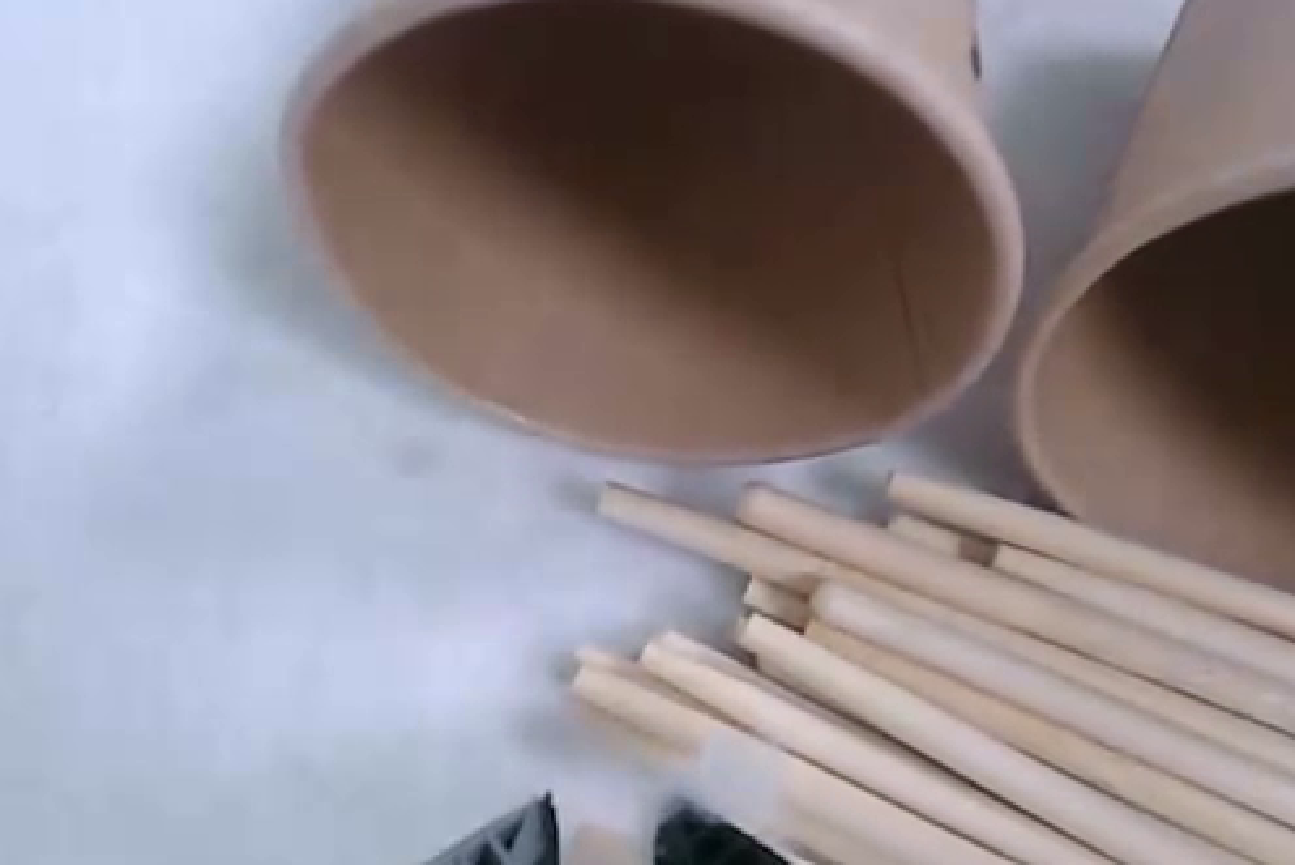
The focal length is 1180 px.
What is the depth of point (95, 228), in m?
0.164
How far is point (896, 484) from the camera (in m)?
0.147
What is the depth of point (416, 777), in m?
0.146
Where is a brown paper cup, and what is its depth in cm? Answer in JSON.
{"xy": [682, 218], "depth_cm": 16.3}
